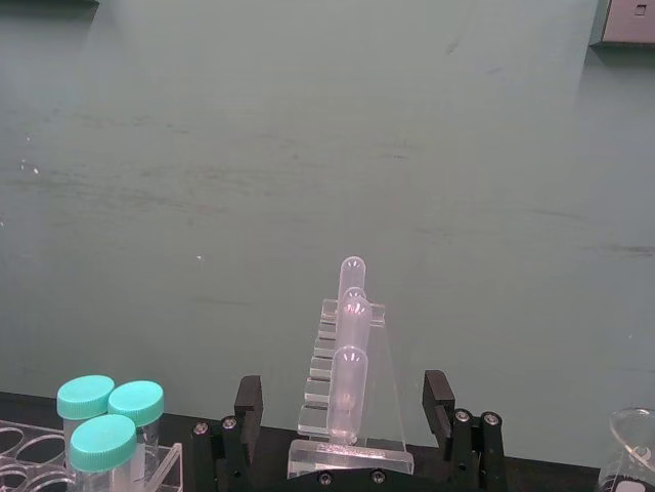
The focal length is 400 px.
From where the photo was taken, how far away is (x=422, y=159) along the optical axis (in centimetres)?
67.2

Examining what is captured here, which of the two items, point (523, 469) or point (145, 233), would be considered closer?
point (523, 469)

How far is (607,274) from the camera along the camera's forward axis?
67.5 centimetres

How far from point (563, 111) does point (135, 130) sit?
0.727m

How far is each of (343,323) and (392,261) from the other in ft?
1.869

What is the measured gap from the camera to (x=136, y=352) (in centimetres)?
83.9

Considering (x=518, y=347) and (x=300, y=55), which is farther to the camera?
(x=518, y=347)

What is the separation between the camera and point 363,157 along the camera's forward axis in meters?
0.685

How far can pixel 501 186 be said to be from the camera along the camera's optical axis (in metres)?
0.666

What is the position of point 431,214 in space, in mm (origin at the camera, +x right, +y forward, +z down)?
(182, 694, -56)

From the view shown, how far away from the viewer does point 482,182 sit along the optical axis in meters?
0.669

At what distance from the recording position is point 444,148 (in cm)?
66.5

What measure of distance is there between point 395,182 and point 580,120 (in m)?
0.309

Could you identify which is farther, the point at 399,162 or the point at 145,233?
the point at 145,233

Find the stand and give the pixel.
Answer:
(350, 462)

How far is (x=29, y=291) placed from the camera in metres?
0.821

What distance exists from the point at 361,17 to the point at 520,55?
0.258m

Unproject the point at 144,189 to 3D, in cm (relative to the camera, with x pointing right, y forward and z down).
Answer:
(-33.6, 74.6, -10.8)
